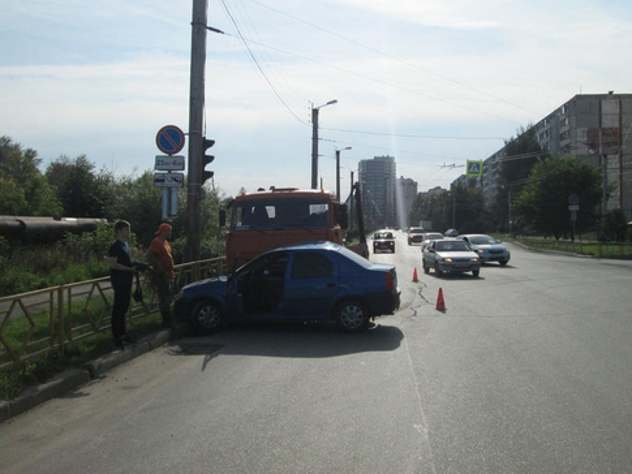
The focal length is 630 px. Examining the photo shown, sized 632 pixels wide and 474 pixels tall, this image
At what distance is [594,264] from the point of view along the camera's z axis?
1132 inches

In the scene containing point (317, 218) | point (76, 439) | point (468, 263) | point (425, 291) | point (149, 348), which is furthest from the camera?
point (468, 263)

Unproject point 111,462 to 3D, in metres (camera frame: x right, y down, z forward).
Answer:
(-1.53, 1.69, 4.76)

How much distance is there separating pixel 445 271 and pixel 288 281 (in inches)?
538

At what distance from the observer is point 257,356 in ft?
28.9

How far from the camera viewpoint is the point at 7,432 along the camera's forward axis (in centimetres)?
558

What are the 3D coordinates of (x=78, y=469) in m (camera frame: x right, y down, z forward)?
(-1.73, 1.70, 4.66)

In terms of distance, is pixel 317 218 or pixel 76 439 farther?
pixel 317 218

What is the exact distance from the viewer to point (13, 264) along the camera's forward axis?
16.9m

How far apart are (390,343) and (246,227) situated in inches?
205

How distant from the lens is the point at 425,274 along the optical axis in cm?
2505

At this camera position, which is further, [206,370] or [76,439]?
[206,370]

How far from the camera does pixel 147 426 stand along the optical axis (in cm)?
563

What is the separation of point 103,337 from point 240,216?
18.1 feet

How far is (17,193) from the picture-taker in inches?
1222

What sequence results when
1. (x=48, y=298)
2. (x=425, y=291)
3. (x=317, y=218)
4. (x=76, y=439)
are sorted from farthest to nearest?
(x=425, y=291) > (x=317, y=218) > (x=48, y=298) > (x=76, y=439)

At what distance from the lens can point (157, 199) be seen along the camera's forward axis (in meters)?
23.9

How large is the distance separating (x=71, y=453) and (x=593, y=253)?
3719 centimetres

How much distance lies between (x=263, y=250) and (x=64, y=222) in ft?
42.6

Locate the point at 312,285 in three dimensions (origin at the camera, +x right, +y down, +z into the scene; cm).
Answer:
(-6, 82, 1067)

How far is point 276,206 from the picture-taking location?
13969mm

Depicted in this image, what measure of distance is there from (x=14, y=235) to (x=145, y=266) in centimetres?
1373
